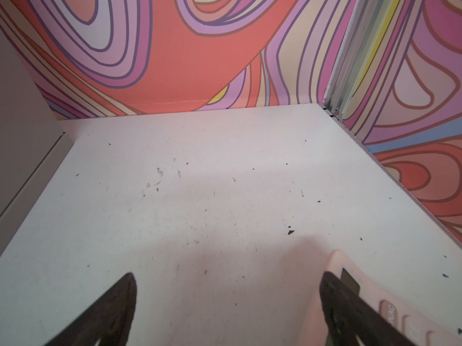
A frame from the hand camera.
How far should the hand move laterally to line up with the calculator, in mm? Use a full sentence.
I need to move sideways to line up with the calculator, and the move is 129 millimeters to the right.
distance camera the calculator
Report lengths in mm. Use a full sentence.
The image puts the calculator at a depth of 127 millimeters.
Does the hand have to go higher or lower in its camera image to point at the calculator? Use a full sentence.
For the jaws to point directly at the calculator, the camera frame direction is down.
